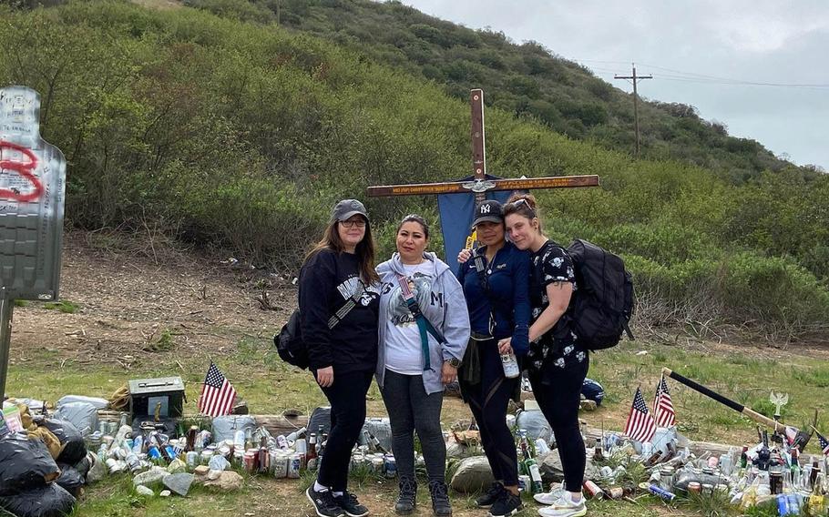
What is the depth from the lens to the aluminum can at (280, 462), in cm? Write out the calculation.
Opposite edges: (280, 449), (278, 478)
Real size parallel to the image plane ≈ 19.7 cm
Size in the image = √((280 - 278)² + (478 - 449)²) = 29 px
Focal length ≈ 750 px
Distance from the camera = focal length · real size / size in the image = 750 · 19.7 / 29 = 509.5 cm
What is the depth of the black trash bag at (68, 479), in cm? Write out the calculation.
Opposite edges: (57, 477), (83, 485)
Real size parallel to the image plane ≈ 16.2 cm
Size in the image = √((83 - 57)² + (485 - 477)²) = 27 px
Distance from the camera = focal length · real size / size in the image = 750 · 16.2 / 27 = 450.0 cm
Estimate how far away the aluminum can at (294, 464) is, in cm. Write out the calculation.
Opposite edges: (294, 452), (293, 478)
Real size parallel to the image plane ≈ 17.7 cm
Size in the image = √((294 - 293)² + (478 - 452)²) = 26 px
Distance from the camera = focal length · real size / size in the image = 750 · 17.7 / 26 = 510.6 cm
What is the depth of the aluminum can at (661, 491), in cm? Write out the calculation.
Opposite edges: (647, 486), (674, 499)
Real size parallel to the image plane ≈ 19.5 cm
Size in the image = √((674 - 647)² + (499 - 486)²) = 30 px
Distance from the camera = focal length · real size / size in the image = 750 · 19.5 / 30 = 487.5 cm
